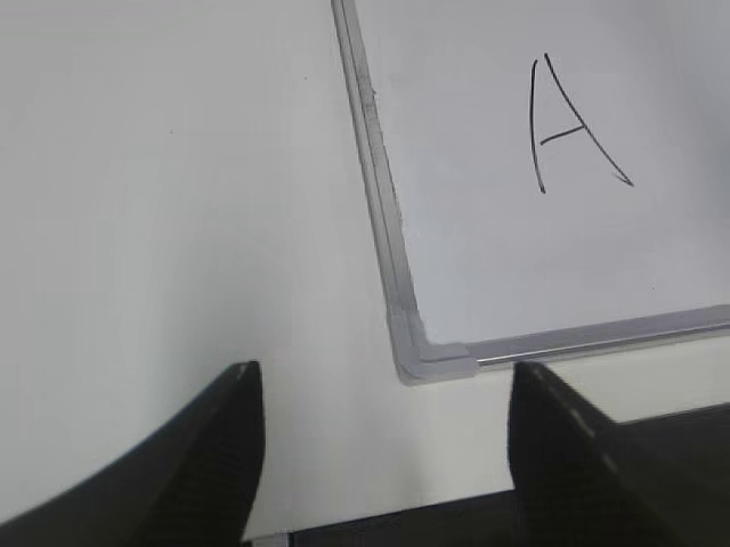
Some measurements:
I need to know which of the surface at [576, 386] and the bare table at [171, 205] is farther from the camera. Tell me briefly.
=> I'd go with the bare table at [171, 205].
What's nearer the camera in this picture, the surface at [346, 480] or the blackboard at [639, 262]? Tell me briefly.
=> The nearer one is the surface at [346, 480].
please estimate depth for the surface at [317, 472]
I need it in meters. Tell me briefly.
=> The camera is 0.322m from the surface at [317, 472].
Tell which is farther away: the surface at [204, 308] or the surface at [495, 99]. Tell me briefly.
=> My answer is the surface at [495, 99].
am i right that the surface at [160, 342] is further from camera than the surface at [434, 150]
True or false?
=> false
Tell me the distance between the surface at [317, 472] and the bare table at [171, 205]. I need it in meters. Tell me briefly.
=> About 0.214m.
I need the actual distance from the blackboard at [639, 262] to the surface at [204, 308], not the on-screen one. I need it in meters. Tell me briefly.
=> approx 0.286m
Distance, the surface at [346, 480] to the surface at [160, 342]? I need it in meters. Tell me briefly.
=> Roughly 0.146m.
